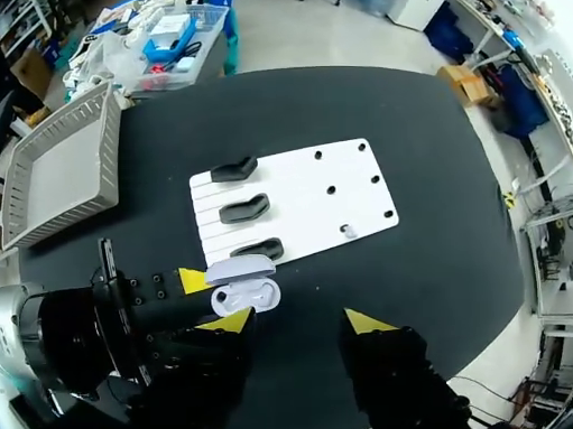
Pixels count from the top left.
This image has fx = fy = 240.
Input: What's the distance from my viewpoint to the open case seen at 243,285 (m)? Answer in JSON.
Output: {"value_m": 0.158}
Input: camera to the white board seen at 316,180 distance pls
Measure in m. Answer in JSON.
Output: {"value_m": 0.355}
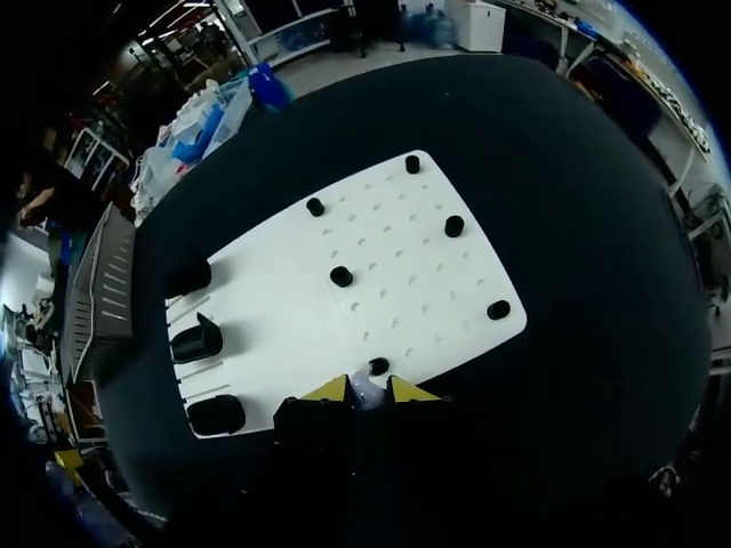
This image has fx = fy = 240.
Input: What's the distance from my viewpoint to the spot at 308,174 (m)? Answer in JSON.
Output: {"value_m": 0.199}
Input: camera to the small black pegs seen at 339,275 distance pls
Measure in m. Answer in JSON.
Output: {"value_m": 0.150}
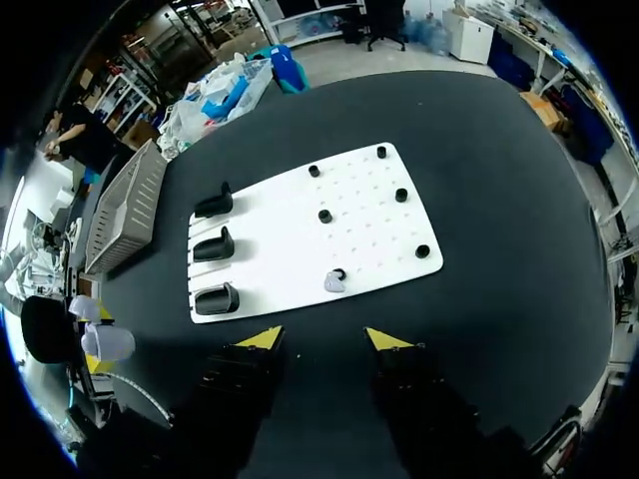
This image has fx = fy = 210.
Input: What's the distance from my viewpoint to the spot at 461,123 (m)? Answer in JSON.
Output: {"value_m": 0.216}
Input: camera to the spot at 179,293 distance pls
Measure in m. Answer in JSON.
Output: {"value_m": 0.253}
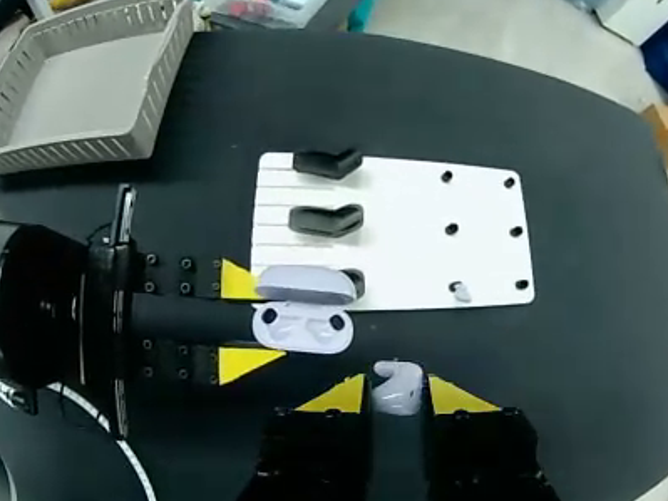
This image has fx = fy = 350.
Input: What's the distance from my viewpoint to the spot at 454,237 (m)? Answer in JSON.
Output: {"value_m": 0.355}
Input: camera to the spot at 308,178 distance pls
Measure in m. Answer in JSON.
Output: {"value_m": 0.359}
